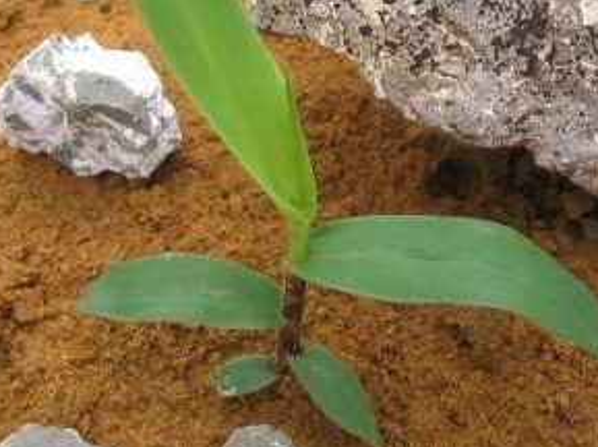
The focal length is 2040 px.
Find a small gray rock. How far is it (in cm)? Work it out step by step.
Position in the image: (87, 108)
Edge pixels: (1, 87), (178, 133)
Span in the image = √((178 − 1)² + (133 − 87)²) = 183 px
True span ≈ 2.6 cm
Depth = focal length × true span ÷ span in the image = 2040 × 2.6 ÷ 183 = 29.0 cm
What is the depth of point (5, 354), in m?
0.275
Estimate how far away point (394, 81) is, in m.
0.271
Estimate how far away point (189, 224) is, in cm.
29.2
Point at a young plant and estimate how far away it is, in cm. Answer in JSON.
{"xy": [261, 145], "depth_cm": 24.7}
